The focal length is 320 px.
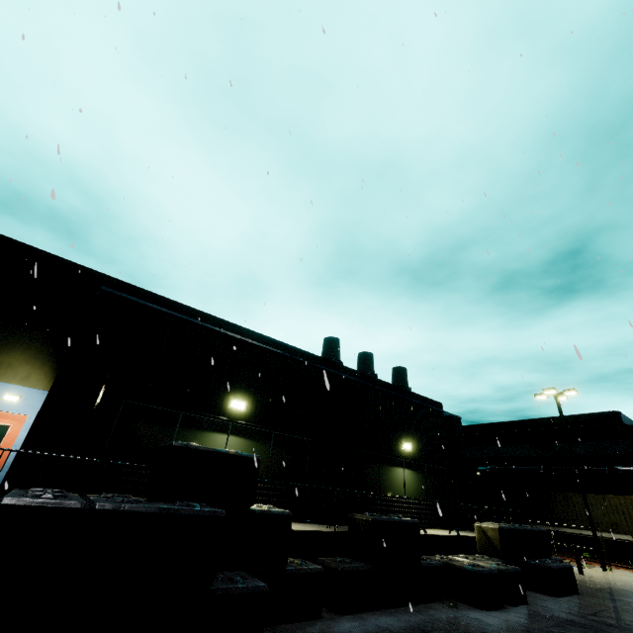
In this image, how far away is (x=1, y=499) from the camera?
3.80 m

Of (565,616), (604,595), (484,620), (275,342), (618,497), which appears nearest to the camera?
(484,620)

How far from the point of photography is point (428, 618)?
7.16m

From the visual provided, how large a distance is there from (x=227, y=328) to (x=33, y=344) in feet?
28.1

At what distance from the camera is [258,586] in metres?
5.18

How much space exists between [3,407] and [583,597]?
22.1m

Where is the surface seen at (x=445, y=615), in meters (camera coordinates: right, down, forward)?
(3.05, 7.07, 7.48)

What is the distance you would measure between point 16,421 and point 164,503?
11762 millimetres

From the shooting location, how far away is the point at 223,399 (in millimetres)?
9586

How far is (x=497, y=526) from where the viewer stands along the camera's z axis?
1148cm

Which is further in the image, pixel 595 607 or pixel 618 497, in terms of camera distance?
pixel 618 497

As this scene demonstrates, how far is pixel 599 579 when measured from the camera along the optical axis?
1470 cm

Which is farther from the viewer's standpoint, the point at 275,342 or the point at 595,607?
the point at 275,342

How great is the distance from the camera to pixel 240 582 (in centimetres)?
520

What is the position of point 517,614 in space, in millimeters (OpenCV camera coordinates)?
(5172, 7663, 8133)

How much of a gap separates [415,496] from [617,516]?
2012cm

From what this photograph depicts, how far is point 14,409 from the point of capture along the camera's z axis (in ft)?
41.0

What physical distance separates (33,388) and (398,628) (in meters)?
15.3

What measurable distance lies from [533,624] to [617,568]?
18.2 meters

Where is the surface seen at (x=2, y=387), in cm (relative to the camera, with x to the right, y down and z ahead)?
(-1239, 279, 1249)

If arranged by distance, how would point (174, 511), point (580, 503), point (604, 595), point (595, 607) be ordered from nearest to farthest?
point (174, 511) < point (595, 607) < point (604, 595) < point (580, 503)

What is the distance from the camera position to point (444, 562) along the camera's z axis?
9.38m

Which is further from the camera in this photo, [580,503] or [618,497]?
[580,503]
